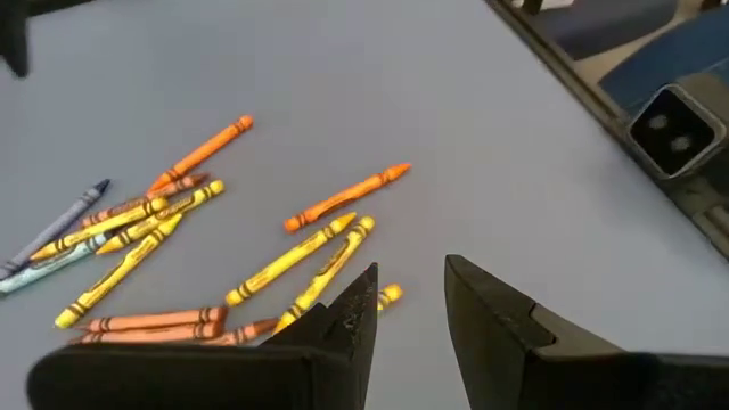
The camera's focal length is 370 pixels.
Operator: Tell me the distance between the camera and the spot at pixel (48, 293).
a. 23.3 centimeters
b. 38.7 centimeters
Robot: a.
Operator: Give me the difference in range between the spot at pixel (672, 142) and the spot at pixel (460, 347), the first being farther.
a. 11.9 centimeters
b. 6.7 centimeters
c. 2.1 centimeters
d. 3.8 centimeters
Robot: a.
Operator: How far does the camera sit from the spot at pixel (80, 327)?
a. 10.7 centimeters
b. 21.8 centimeters
c. 7.5 centimeters
d. 15.3 centimeters
Robot: b.
Operator: From where this photo was taken, how far away is the spot at pixel (445, 70)?
a. 17.5 centimeters
b. 30.5 centimeters
c. 53.3 centimeters
Robot: b.
Operator: Depth estimate for the spot at pixel (432, 34), please.
a. 16.4 centimeters
b. 67.2 centimeters
c. 8.1 centimeters
d. 33.1 centimeters
Robot: d.
Operator: From where this photo was taken, how far away is the spot at pixel (260, 63)?
a. 33.3 centimeters
b. 16.9 centimeters
Robot: a.
